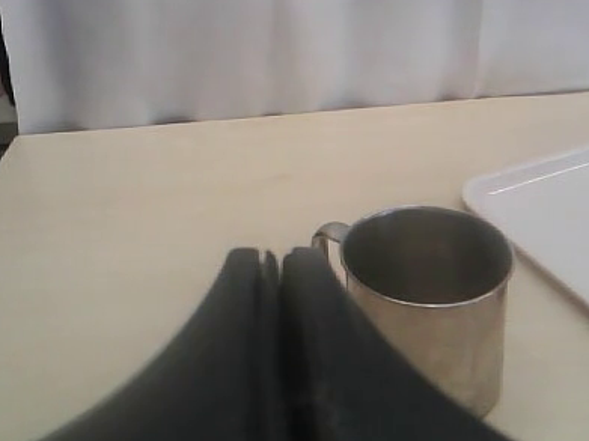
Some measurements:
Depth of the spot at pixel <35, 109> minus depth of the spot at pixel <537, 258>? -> ~20.6 cm.
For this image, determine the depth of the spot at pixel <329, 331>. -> ~9.0 cm.
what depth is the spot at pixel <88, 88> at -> ~66.1 cm.
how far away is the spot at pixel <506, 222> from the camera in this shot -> ~50.8 cm.
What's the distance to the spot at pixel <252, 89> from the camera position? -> ~66.8 cm.
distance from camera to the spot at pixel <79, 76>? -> ~65.3 cm.
